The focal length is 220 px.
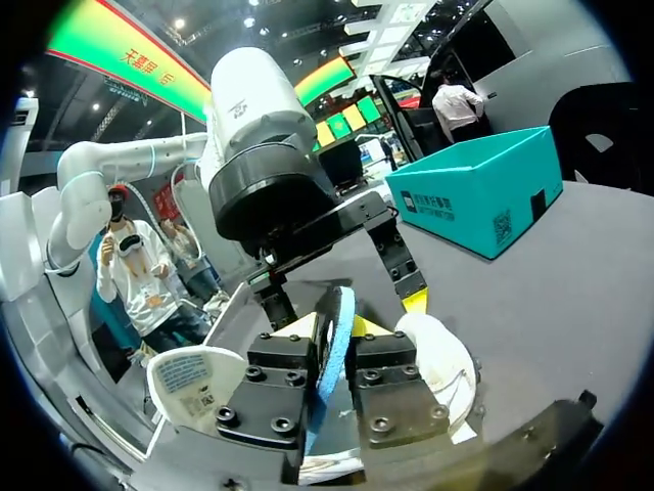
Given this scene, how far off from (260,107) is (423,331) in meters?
0.20

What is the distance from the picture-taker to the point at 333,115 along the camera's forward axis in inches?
256.64

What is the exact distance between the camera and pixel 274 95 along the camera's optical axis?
0.538 feet

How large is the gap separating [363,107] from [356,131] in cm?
91.4

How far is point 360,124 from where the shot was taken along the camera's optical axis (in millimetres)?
6495

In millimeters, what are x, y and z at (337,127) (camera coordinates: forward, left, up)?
(6583, -195, 3588)

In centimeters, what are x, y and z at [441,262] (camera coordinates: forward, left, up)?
(33.1, -18.6, -4.5)

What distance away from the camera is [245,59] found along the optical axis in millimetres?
183

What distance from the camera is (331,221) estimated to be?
0.511 feet

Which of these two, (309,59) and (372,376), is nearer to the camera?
(372,376)

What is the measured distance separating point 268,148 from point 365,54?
8.31 metres

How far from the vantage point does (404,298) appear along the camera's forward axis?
0.452 ft

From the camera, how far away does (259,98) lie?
0.16 meters

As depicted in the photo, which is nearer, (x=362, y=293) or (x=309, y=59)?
(x=362, y=293)

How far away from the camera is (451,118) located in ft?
5.56

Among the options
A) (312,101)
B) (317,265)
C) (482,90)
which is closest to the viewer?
(317,265)

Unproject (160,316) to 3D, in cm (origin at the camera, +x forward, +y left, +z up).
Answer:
(90.7, 99.7, -47.3)

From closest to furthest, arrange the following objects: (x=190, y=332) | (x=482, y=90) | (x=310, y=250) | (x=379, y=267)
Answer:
(x=310, y=250) < (x=379, y=267) < (x=190, y=332) < (x=482, y=90)

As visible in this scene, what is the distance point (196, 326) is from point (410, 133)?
245.3 cm

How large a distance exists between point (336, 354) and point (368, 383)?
1.9cm

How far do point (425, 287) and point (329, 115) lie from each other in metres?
7.60

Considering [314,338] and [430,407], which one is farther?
[314,338]

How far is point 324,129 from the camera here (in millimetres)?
6636
